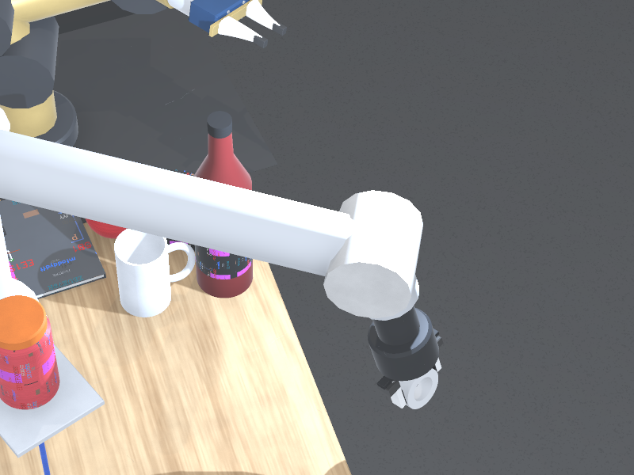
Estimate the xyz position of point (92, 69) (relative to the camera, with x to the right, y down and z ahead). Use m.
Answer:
(-0.336, -0.252, 2.459)

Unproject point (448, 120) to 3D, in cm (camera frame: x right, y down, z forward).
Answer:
(28.7, -25.6, 359.5)

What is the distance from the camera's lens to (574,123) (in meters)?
3.60

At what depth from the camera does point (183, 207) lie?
1.75 meters

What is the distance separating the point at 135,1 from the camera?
2.31 metres

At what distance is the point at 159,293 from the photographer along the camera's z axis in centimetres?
213.7

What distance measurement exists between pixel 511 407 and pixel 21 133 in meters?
1.22

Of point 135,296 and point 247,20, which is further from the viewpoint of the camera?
point 247,20

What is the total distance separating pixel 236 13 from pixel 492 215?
128.1cm

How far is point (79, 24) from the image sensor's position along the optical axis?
2789 millimetres

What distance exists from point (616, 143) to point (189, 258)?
1.65 meters

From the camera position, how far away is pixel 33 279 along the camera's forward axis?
2.19 metres

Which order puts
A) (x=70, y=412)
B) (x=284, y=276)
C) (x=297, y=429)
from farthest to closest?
(x=284, y=276) > (x=297, y=429) > (x=70, y=412)

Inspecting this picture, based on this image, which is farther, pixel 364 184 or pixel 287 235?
pixel 364 184

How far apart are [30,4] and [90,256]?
345mm

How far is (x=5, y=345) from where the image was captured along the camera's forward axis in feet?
5.36

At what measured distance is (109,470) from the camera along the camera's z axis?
6.595 ft
